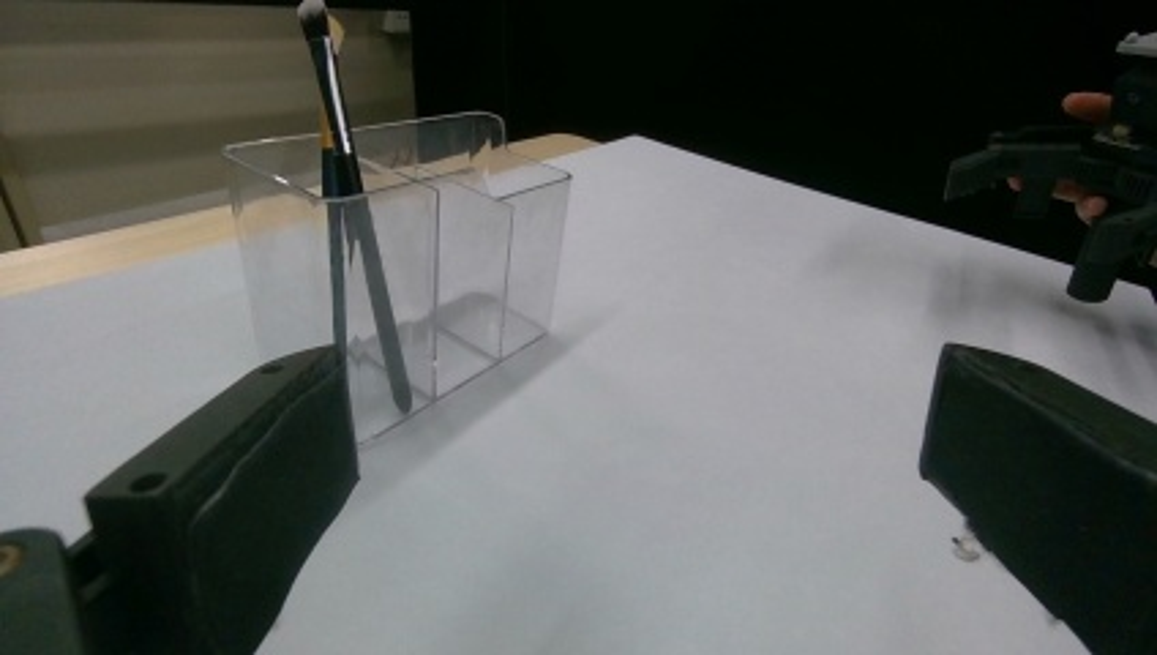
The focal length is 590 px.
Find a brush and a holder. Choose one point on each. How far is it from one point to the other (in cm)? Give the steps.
Brush: pixel (339, 159), depth ≈ 21.5 cm
Holder: pixel (448, 233), depth ≈ 21.6 cm
Difference across the image ≈ 4.8 cm
Depth difference = 21.6 − 21.5 = 0.1 cm
Distance = √(difference across the image² + depth difference²) = √(4.8² + 0.1²) = 4.8 cm
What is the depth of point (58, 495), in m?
0.189
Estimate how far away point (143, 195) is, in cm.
133.1
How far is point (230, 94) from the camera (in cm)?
140.0
